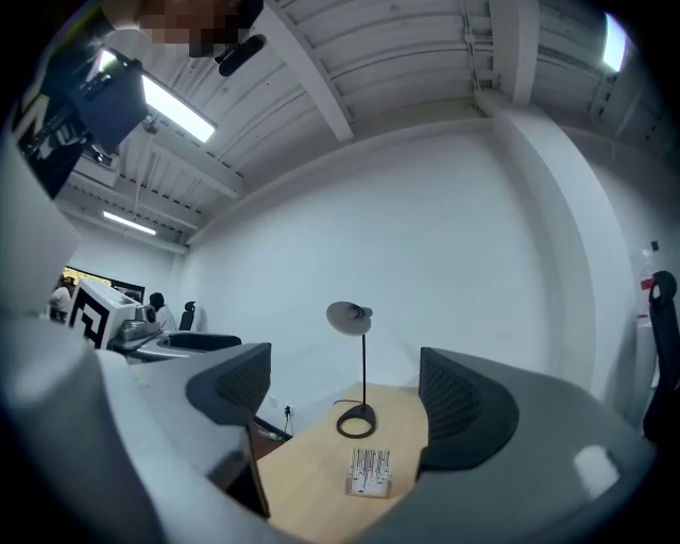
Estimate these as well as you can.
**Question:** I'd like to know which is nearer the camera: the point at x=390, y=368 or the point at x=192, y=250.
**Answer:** The point at x=390, y=368

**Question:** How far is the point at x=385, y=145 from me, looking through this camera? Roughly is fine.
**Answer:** Approx. 119 cm

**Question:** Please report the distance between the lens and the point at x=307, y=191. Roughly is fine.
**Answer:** Approx. 147 cm

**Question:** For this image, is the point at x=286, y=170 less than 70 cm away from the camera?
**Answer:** No

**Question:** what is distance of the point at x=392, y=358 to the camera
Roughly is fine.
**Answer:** Approx. 84 cm

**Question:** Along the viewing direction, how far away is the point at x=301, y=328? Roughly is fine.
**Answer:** Approx. 115 cm

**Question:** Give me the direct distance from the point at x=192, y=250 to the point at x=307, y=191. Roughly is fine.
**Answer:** Approx. 349 cm

